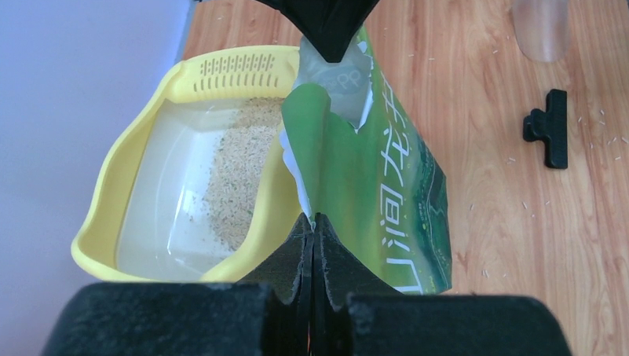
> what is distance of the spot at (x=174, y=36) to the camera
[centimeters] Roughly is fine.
Approximately 72cm
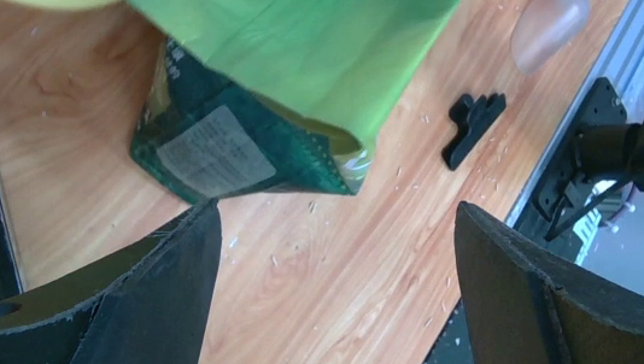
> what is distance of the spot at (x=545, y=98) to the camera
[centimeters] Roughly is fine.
Approximately 56cm
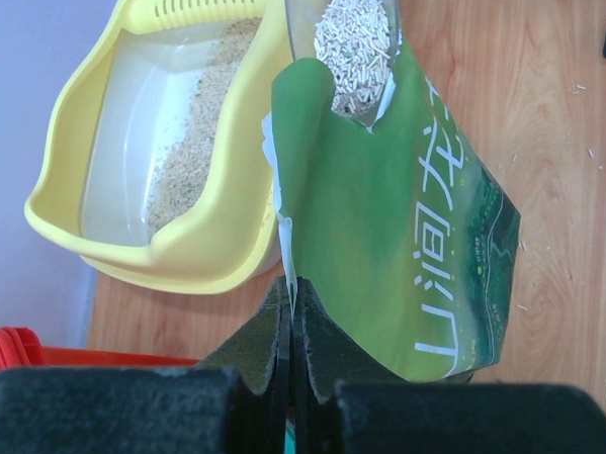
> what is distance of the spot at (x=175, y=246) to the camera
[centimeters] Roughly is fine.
Approximately 34cm
